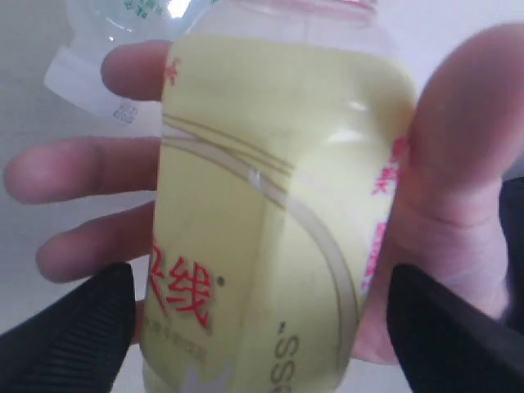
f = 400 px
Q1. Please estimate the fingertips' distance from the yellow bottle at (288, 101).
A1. 0.063 m

